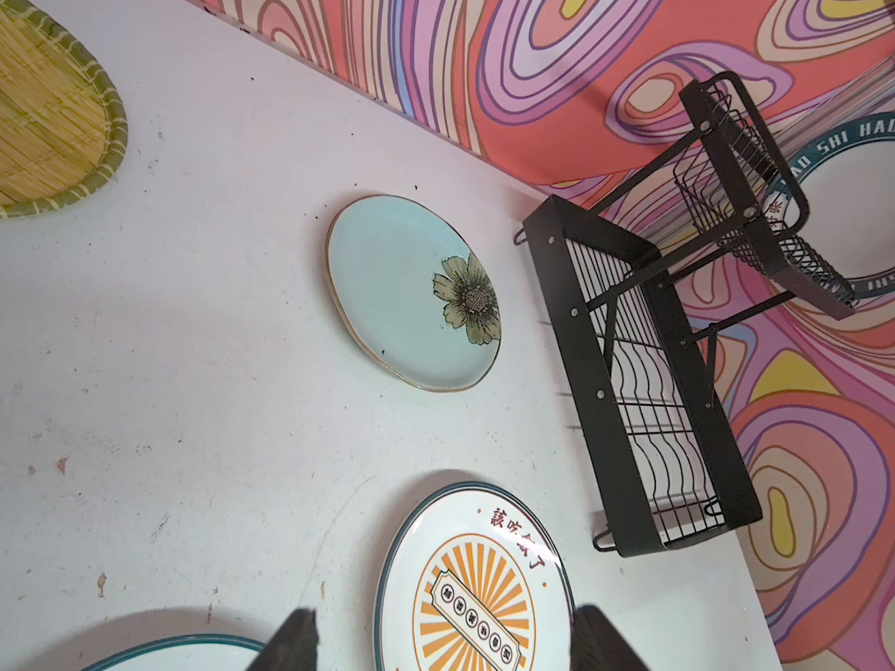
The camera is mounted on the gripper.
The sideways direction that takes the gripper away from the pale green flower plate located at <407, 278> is right.
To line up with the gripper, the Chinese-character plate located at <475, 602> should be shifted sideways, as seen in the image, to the left.
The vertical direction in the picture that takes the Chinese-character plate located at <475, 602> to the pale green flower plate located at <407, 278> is up.
